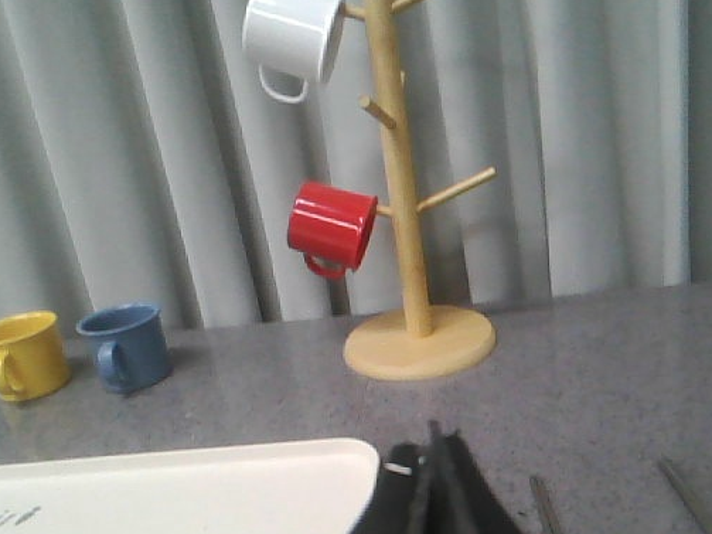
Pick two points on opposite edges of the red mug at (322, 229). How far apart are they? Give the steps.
Physical span ~ 7.1 cm
Edge pixels: (289, 221), (367, 241)
Apparent span = sqrt((367 - 289)**2 + (241 - 221)**2) = 81 px
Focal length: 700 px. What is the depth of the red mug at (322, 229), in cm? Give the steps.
Distance = focal length * physical span / apparent span = 700 * 7.1 / 81 = 61.4 cm
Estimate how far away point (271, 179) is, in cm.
73.7
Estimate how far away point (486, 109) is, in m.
0.700
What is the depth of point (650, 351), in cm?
61.8
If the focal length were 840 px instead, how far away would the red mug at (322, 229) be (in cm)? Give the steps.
Distance = focal length * physical span / apparent span = 840 * 7.1 / 81 = 73.6 cm
